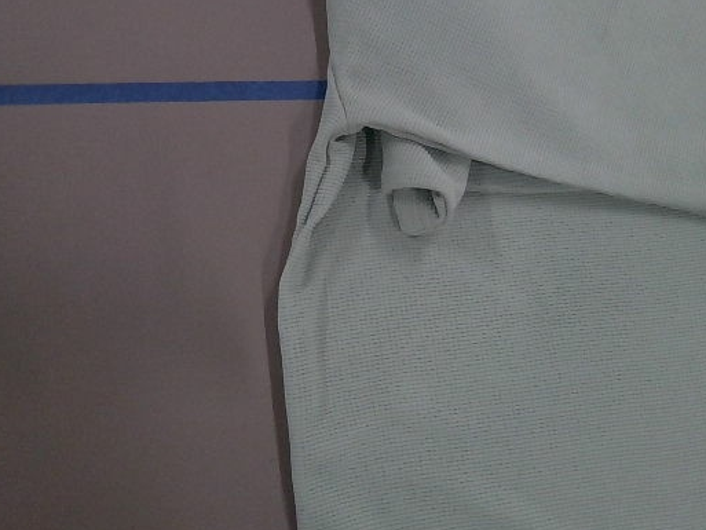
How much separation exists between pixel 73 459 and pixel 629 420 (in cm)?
25.5

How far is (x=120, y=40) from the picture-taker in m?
0.309

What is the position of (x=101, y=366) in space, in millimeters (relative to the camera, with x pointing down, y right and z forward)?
(45, -111, 285)

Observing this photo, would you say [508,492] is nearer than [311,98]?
Yes

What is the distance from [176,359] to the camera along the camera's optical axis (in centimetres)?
28.9

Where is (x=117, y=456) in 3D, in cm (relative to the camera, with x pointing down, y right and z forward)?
(8.3, -10.2, 28.0)

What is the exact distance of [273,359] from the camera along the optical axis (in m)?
0.294

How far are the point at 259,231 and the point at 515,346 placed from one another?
134 millimetres

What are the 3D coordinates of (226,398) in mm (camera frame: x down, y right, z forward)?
(60, -57, 289)

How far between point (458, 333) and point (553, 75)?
0.144 m

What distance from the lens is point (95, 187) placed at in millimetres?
297

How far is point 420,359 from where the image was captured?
30.0 cm

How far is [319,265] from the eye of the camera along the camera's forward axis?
0.300 metres

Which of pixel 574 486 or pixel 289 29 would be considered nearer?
pixel 574 486

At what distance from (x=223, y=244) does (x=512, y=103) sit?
0.528 feet

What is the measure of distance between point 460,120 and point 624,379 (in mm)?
149

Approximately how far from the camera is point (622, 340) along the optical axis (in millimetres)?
313

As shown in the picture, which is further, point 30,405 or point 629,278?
point 629,278

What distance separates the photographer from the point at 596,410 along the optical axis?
30.6cm

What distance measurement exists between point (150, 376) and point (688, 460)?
0.840ft

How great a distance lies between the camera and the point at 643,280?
31.9 centimetres
